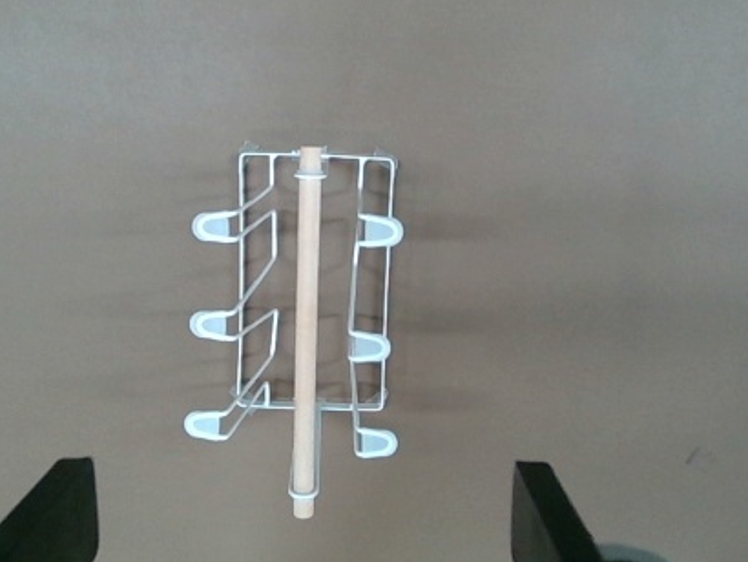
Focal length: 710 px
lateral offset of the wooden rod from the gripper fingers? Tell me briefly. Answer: Probably 2.0 centimeters to the left.
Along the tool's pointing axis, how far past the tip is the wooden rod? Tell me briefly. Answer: Something like 29.8 centimeters.
